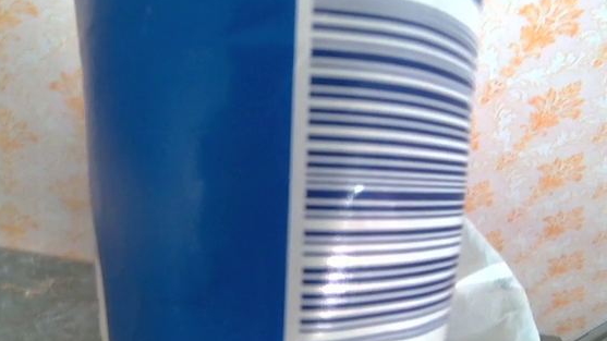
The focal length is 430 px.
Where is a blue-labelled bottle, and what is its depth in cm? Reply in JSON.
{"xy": [278, 111], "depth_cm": 4.6}
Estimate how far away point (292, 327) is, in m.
0.048
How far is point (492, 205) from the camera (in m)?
0.505
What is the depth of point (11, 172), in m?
0.442
